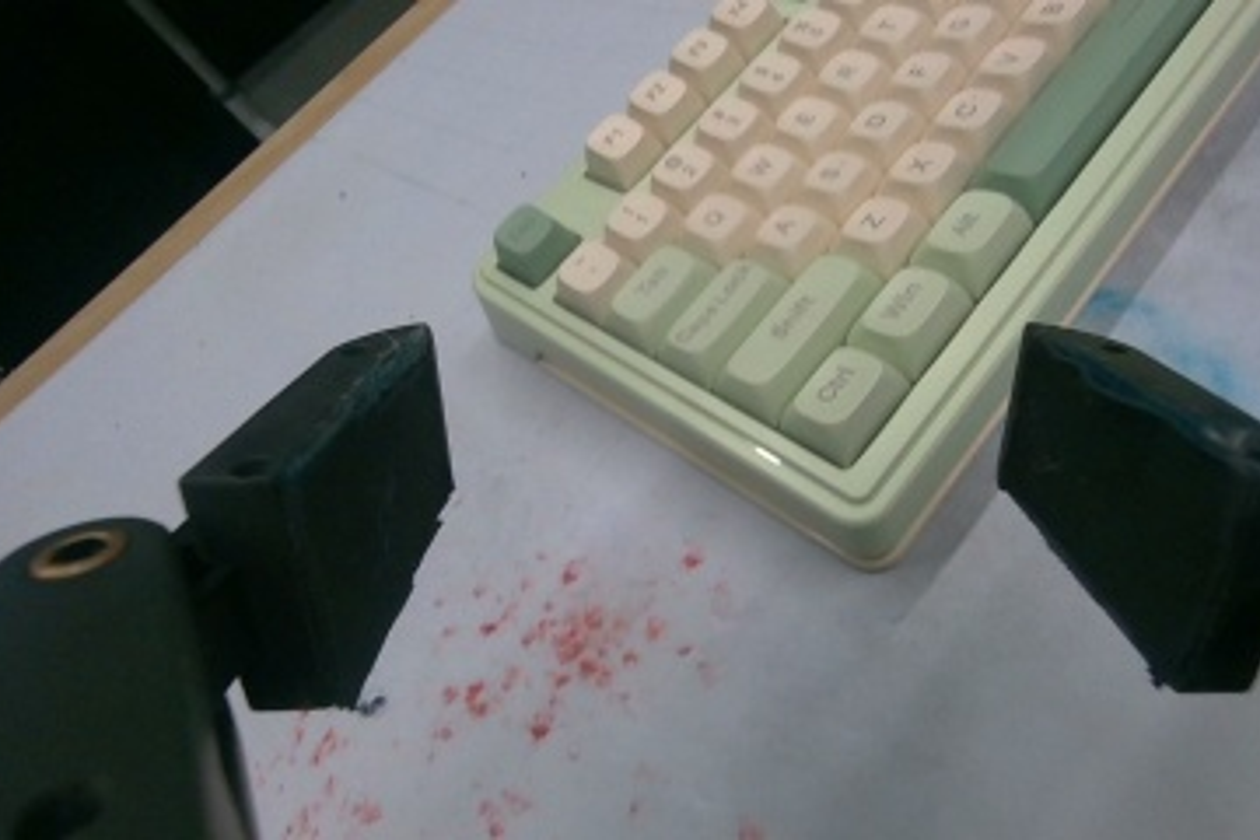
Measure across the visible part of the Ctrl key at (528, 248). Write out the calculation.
Real size ≈ 1.9 cm
Endpoints: (509, 276), (549, 219)
Size in the image = √((549 − 509)² + (276 − 219)²) = 70 px
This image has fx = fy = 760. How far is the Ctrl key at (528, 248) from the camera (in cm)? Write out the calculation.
Distance from the camera = focal length × real size ÷ size in the image = 760 × 1.9 ÷ 70 = 20.6 cm
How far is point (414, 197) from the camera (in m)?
0.318
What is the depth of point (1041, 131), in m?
0.168
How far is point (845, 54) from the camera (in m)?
0.203
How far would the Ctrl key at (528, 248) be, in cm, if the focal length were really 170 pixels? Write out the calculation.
Distance from the camera = focal length × real size ÷ size in the image = 170 × 1.9 ÷ 70 = 4.6 cm
